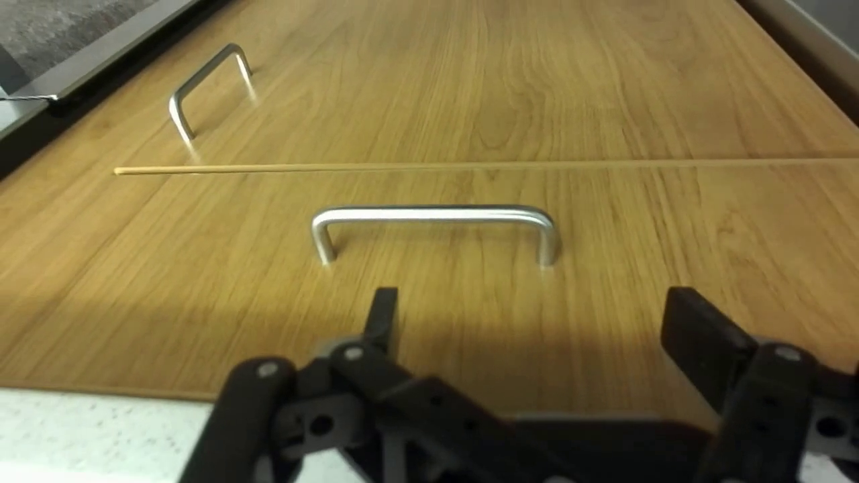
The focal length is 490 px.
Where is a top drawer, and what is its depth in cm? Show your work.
Location: (398, 81)
Endpoints: (126, 84), (804, 75)
Apparent size = √((804 − 126)² + (84 − 75)²) = 678 px
True size ≈ 53.5 cm
Depth = focal length × true size / apparent size = 490 × 53.5 / 678 = 38.7 cm
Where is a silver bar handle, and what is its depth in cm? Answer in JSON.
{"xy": [472, 213], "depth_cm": 21.4}
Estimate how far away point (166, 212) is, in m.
0.29
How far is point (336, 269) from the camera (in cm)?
23.7
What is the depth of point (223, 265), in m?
0.25
